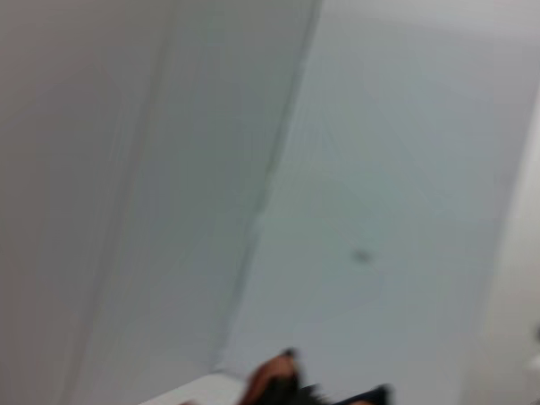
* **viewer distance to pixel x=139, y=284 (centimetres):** 66.9
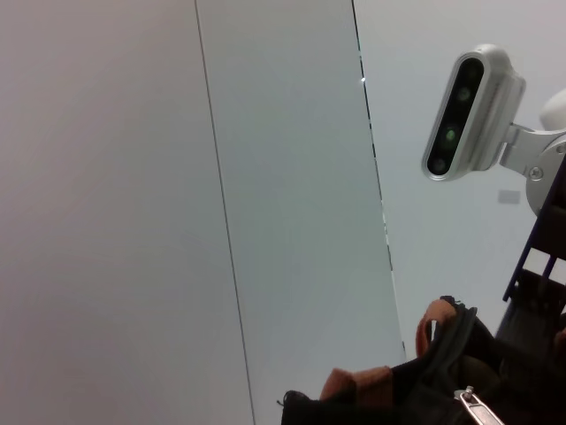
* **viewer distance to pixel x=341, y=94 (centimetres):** 79.9
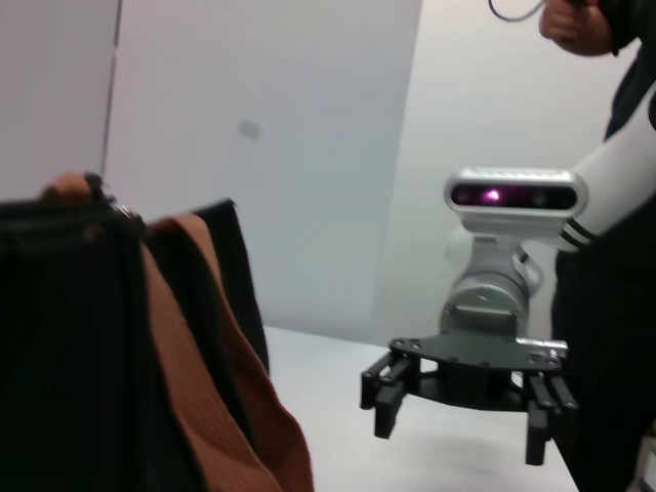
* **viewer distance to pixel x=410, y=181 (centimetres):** 173.6
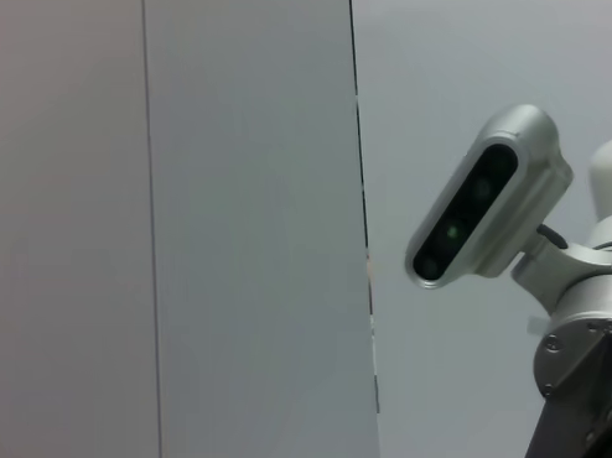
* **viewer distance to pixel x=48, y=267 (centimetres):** 47.4
